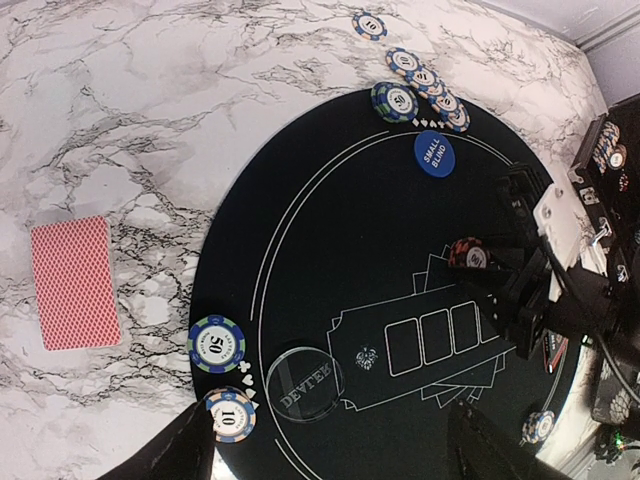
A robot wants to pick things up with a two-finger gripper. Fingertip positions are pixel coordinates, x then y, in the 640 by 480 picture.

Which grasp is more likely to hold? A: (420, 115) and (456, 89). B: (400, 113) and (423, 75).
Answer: A

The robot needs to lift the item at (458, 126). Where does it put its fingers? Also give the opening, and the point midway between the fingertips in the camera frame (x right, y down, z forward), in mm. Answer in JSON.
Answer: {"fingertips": [[413, 102], [439, 74]], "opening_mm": 63, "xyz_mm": [106, -167, 318]}

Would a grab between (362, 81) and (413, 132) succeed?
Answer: Yes

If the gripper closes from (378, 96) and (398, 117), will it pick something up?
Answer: No

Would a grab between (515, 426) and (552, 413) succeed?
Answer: Yes

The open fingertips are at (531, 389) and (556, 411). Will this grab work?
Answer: No

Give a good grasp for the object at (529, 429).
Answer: [[523, 448], [543, 400]]

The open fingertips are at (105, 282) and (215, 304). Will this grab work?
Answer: No

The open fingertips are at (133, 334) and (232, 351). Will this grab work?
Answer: No

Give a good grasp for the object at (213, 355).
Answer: [[175, 338], [257, 342]]

